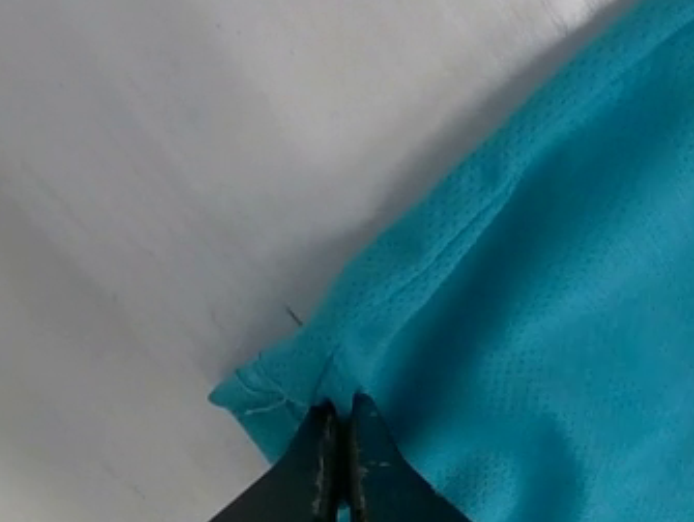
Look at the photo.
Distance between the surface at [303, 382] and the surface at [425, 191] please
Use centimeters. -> 4 centimeters
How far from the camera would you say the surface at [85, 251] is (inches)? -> 6 inches
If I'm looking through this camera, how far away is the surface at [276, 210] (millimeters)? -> 138 millimeters
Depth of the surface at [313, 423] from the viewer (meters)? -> 0.13 meters
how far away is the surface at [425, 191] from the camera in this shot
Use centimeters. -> 13 centimeters
